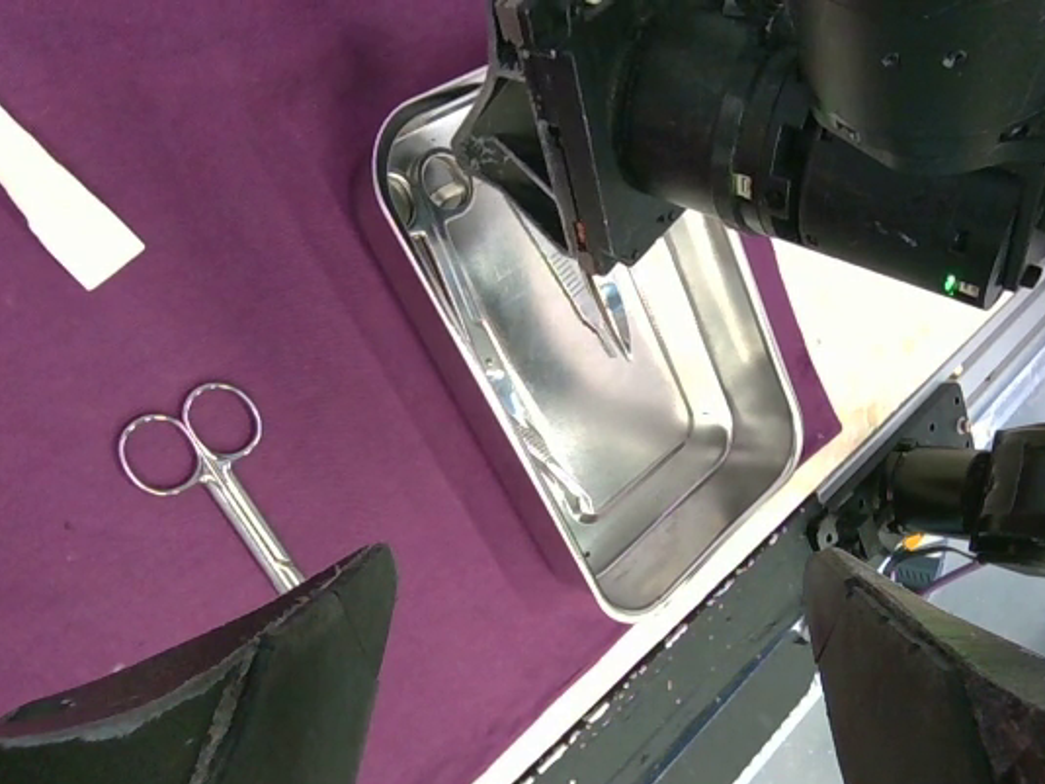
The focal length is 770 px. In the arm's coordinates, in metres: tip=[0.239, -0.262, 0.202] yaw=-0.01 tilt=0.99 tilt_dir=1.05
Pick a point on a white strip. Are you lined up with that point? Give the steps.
White strip: at (75, 225)
Going straight down, the gripper lands at: (321, 498)
Error right in the image: about -0.079 m
Error up in the image: about 0.093 m
Image right, in the arm's axes = (cos(yaw), sin(yaw)) = (cos(-0.01), sin(-0.01)) = (1.000, -0.010)
Image up, in the arm's axes = (-sin(yaw), cos(yaw)) = (0.010, 1.000)
Move = error right * image right + error up * image up = -0.079 * (1.000, -0.010) + 0.093 * (0.010, 1.000) = (-0.078, 0.094) m
Target = tip + move = (0.239, -0.262) + (-0.078, 0.094) = (0.161, -0.168) m
Distance to move = sqrt((-0.078)^2 + 0.094^2) = 0.122 m
Lined up (within 0.02 m)? 0.122 >= 0.02, so no
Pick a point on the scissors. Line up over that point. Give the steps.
Scissors: at (215, 468)
Going straight down, the gripper lands at: (321, 498)
Error right in the image: about -0.038 m
Error up in the image: about 0.014 m
Image right, in the arm's axes = (cos(yaw), sin(yaw)) = (cos(-0.01), sin(-0.01)) = (1.000, -0.010)
Image up, in the arm's axes = (-sin(yaw), cos(yaw)) = (0.010, 1.000)
Move = error right * image right + error up * image up = -0.038 * (1.000, -0.010) + 0.014 * (0.010, 1.000) = (-0.038, 0.014) m
Target = tip + move = (0.239, -0.262) + (-0.038, 0.014) = (0.201, -0.248) m
Distance to move = sqrt((-0.038)^2 + 0.014^2) = 0.040 m
Lined up before moving (within 0.02 m)? 0.040 >= 0.02, so no
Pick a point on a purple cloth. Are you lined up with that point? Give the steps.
Purple cloth: at (219, 122)
Going straight down, the gripper lands at: (321, 498)
Error right in the image: about -0.035 m
Error up in the image: about 0.136 m
Image right, in the arm's axes = (cos(yaw), sin(yaw)) = (cos(-0.01), sin(-0.01)) = (1.000, -0.010)
Image up, in the arm's axes = (-sin(yaw), cos(yaw)) = (0.010, 1.000)
Move = error right * image right + error up * image up = -0.035 * (1.000, -0.010) + 0.136 * (0.010, 1.000) = (-0.034, 0.136) m
Target = tip + move = (0.239, -0.262) + (-0.034, 0.136) = (0.205, -0.126) m
Distance to move = sqrt((-0.034)^2 + 0.136^2) = 0.140 m
Lined up (within 0.02 m)? 0.140 >= 0.02, so no
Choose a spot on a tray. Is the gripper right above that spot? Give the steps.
Tray: at (631, 386)
Going straight down, the gripper lands at: (321, 498)
Error right in the image: about 0.161 m
Error up in the image: about 0.049 m
Image right, in the arm's axes = (cos(yaw), sin(yaw)) = (cos(-0.01), sin(-0.01)) = (1.000, -0.010)
Image up, in the arm's axes = (-sin(yaw), cos(yaw)) = (0.010, 1.000)
Move = error right * image right + error up * image up = 0.161 * (1.000, -0.010) + 0.049 * (0.010, 1.000) = (0.161, 0.047) m
Target = tip + move = (0.239, -0.262) + (0.161, 0.047) = (0.400, -0.215) m
Distance to move = sqrt(0.161^2 + 0.047^2) = 0.168 m
Lined up (within 0.02 m)? 0.168 >= 0.02, so no
